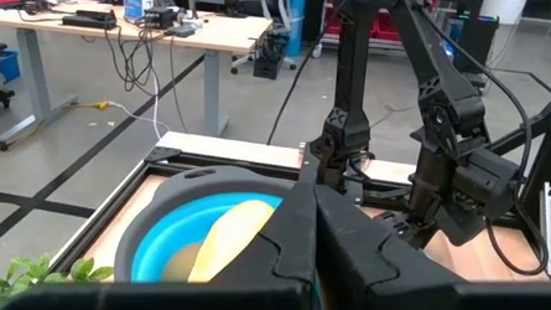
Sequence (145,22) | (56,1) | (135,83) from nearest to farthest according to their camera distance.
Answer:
1. (145,22)
2. (56,1)
3. (135,83)

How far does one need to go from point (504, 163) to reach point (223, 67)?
367.5 centimetres

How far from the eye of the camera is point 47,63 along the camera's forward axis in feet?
12.309

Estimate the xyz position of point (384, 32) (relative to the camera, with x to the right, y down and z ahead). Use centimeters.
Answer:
(128.4, -144.0, 465.7)

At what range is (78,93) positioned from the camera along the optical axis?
10.594 ft

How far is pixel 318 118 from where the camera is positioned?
3.194m

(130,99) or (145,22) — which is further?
(130,99)

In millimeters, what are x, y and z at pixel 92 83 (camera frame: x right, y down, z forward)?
(-1584, -616, 3429)

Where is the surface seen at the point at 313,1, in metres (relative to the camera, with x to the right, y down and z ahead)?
(0.449, -1.801, 4.632)

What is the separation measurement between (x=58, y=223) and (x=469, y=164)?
6.420 ft

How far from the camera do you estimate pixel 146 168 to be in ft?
2.676

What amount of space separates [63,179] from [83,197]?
0.237m

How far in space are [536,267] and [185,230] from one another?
0.608 m

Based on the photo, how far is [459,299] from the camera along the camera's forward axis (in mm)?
36

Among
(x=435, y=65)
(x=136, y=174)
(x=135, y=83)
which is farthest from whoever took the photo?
(x=135, y=83)

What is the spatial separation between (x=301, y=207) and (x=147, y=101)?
3.337 metres

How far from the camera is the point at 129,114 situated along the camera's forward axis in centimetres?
302.5

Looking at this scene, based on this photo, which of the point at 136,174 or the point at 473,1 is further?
the point at 473,1

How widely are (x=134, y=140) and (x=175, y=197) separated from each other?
246.8cm

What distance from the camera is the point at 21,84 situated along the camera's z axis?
3231 millimetres

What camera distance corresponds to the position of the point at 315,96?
3579mm

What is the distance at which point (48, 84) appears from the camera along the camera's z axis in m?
3.327

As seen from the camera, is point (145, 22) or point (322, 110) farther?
point (322, 110)
